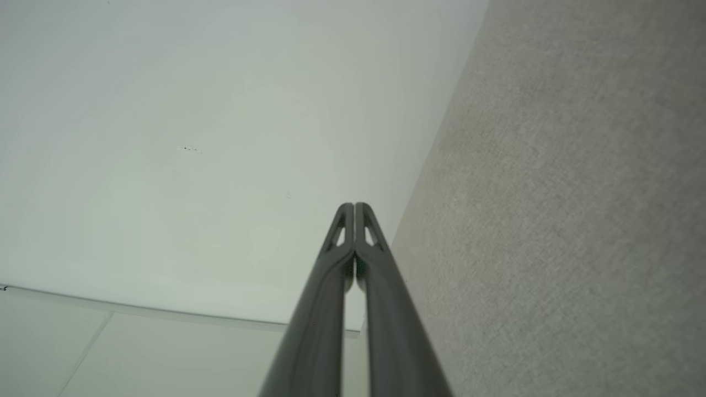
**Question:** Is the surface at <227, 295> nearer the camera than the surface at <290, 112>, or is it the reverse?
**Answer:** the surface at <290, 112>

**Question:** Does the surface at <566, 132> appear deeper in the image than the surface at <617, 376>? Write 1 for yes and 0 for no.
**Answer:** 1

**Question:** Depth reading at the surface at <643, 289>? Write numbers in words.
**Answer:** eleven centimetres

